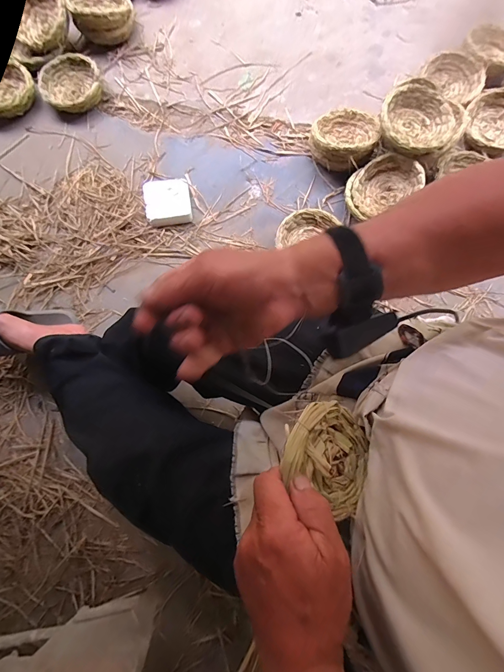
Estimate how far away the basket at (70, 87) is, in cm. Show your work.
Edges: (37, 83), (103, 83)
Actual span ≈ 20.2 cm
Span in pixels = 103 − 37 = 66 px
Focal length ≈ 340 px
Distance from the camera = focal length × actual span ÷ span in pixels = 340 × 20.2 ÷ 66 = 104.1 cm
